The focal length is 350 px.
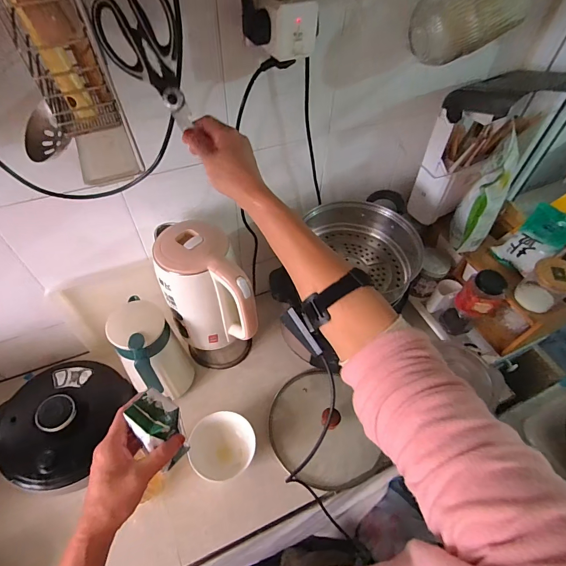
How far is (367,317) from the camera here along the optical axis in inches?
14.00

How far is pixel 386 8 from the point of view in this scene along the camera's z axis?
56.7cm

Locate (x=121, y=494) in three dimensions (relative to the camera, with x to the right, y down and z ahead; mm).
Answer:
(-162, 213, 335)

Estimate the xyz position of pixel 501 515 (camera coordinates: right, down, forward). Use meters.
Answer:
(0.127, 0.135, 0.195)

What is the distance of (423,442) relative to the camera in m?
0.26

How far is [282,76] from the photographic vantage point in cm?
58.4

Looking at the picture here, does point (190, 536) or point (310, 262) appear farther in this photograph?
point (190, 536)

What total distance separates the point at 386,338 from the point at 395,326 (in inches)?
0.71

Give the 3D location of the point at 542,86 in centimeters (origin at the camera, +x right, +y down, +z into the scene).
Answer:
(48.2, -36.3, 68.5)

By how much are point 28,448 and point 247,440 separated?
1.448 ft

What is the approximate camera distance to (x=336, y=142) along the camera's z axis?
727 mm

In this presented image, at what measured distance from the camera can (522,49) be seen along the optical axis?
2.522ft

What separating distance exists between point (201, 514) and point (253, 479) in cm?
11.6

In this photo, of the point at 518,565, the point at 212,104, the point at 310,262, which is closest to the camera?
the point at 518,565

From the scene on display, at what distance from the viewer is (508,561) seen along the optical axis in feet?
0.59

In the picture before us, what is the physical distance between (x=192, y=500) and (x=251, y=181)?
619 millimetres

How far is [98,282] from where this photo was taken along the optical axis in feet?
2.37

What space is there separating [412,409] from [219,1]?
54.2cm

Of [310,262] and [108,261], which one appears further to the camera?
[108,261]

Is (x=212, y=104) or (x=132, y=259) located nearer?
(x=212, y=104)

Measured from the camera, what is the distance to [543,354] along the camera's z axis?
36.55 inches

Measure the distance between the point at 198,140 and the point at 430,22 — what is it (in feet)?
1.33

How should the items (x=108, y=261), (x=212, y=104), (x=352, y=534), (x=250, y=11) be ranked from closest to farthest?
(x=250, y=11), (x=212, y=104), (x=108, y=261), (x=352, y=534)
